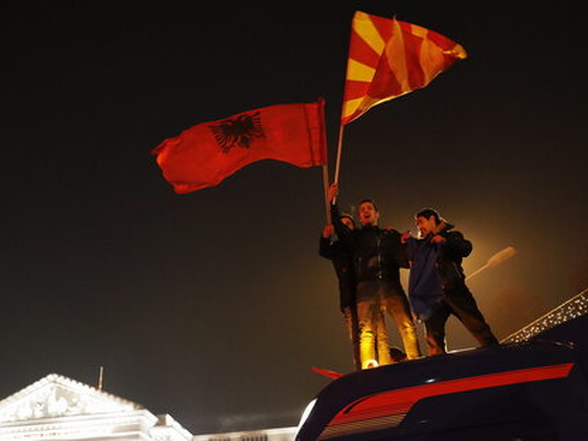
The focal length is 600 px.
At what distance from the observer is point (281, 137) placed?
9179 millimetres

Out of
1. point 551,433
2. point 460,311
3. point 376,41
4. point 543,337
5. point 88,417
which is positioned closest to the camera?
point 551,433

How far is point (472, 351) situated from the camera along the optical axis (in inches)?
118

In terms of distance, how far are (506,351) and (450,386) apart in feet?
1.19

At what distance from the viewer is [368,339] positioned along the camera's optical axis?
6741 millimetres

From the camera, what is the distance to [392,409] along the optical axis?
2.75 meters

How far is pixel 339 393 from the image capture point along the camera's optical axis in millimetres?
2912

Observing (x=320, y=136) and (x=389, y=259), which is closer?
(x=389, y=259)

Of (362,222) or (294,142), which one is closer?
(362,222)

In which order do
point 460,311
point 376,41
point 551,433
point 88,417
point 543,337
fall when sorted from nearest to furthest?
point 551,433, point 543,337, point 460,311, point 376,41, point 88,417

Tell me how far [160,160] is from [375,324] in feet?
14.6

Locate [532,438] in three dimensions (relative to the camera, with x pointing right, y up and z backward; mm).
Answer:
(983, -902, -2525)

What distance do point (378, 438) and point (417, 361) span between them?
516 mm

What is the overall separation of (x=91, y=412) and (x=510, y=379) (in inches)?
1220

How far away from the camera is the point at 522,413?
262cm

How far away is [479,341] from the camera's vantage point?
18.9ft

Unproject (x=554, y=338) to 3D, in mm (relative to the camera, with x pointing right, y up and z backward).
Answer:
(1276, -577, -2996)

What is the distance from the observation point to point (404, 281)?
1766 cm

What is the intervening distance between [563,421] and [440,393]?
1.65 feet

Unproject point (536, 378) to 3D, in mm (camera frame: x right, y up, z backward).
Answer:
(1075, -699, -2714)

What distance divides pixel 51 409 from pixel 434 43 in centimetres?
2881

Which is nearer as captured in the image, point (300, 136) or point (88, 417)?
point (300, 136)

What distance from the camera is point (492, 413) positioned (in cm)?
264
